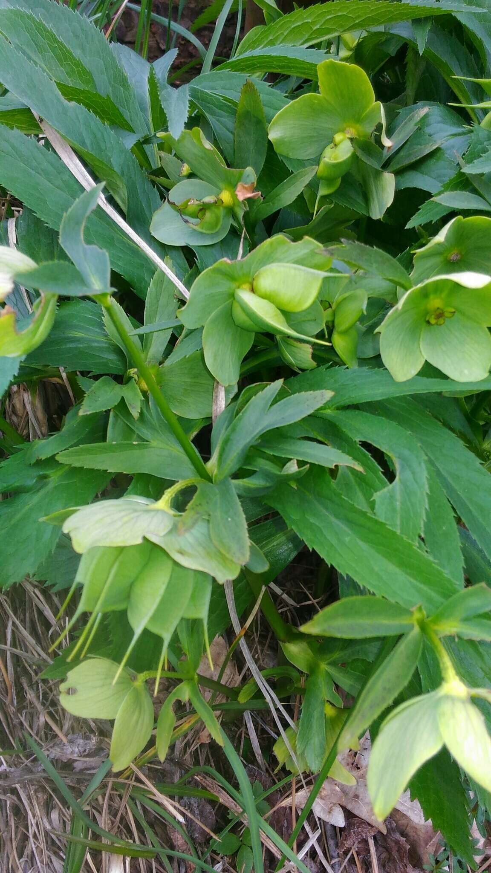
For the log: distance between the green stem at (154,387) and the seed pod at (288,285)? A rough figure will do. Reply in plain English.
Roughly 2 in.
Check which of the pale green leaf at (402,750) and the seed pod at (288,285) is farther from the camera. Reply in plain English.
I think the seed pod.
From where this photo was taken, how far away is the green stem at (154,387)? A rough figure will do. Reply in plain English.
That's 8 in.
